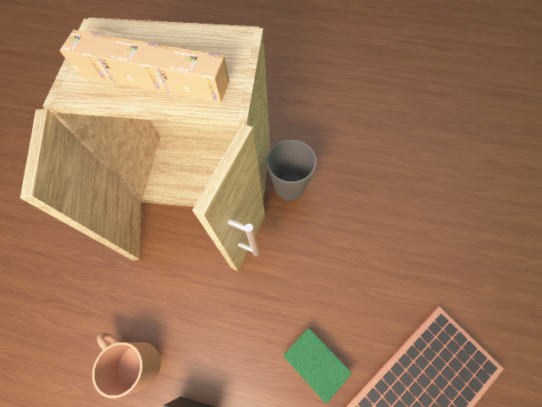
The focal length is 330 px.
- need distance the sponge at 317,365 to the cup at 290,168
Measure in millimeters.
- 365 millimeters
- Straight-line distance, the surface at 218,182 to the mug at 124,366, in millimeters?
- 409 millimeters
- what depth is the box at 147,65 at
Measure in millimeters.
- 374 millimeters
